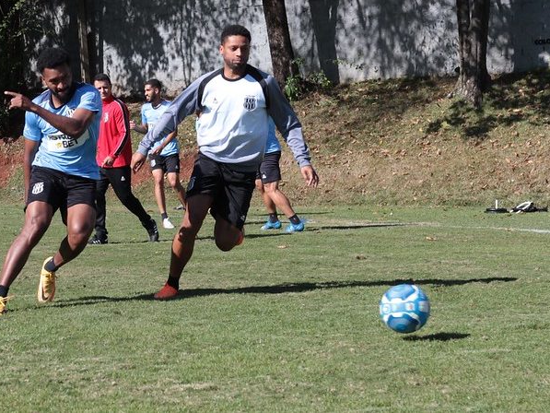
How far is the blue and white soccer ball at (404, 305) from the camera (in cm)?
675.0
